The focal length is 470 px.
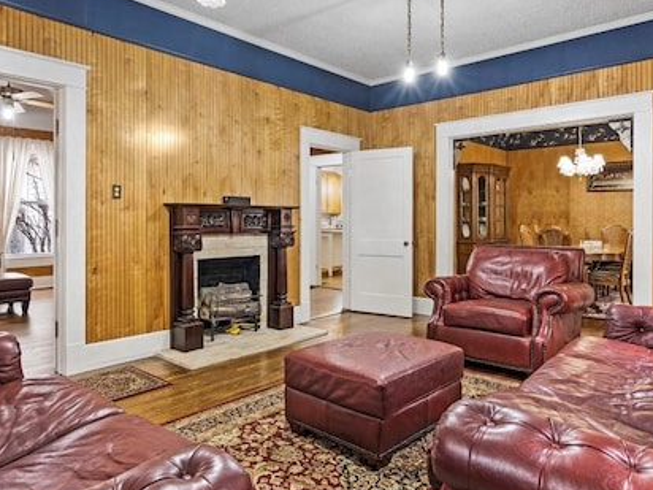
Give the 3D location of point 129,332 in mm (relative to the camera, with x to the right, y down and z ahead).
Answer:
(-1651, 719, 3914)

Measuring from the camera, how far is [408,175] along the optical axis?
18.6 ft

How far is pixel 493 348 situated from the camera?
3688 mm

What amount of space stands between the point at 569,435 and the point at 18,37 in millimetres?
3900

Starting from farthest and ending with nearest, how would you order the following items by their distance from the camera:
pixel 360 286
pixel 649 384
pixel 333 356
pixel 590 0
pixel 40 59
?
pixel 360 286 → pixel 590 0 → pixel 40 59 → pixel 333 356 → pixel 649 384

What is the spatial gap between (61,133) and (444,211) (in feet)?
13.5

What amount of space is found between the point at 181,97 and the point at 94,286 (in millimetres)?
1819

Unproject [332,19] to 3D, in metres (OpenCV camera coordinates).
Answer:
(0.05, -2.14, 4.33)

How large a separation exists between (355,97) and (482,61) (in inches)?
63.2

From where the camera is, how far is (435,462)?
1338 mm

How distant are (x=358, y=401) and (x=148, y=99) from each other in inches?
122

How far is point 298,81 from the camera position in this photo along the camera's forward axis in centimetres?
532

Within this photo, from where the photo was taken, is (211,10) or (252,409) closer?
(252,409)

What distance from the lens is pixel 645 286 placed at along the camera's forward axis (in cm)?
448

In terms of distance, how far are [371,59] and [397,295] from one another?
282 centimetres

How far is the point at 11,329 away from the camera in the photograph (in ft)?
16.2

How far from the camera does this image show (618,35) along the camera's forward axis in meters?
4.51

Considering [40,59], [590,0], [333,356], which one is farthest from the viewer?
[590,0]

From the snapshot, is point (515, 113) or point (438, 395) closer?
point (438, 395)

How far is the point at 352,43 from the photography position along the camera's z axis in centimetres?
494

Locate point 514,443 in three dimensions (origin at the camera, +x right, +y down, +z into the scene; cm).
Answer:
(45, 48, 121)

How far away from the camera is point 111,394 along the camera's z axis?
318 cm

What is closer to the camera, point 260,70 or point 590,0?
point 590,0
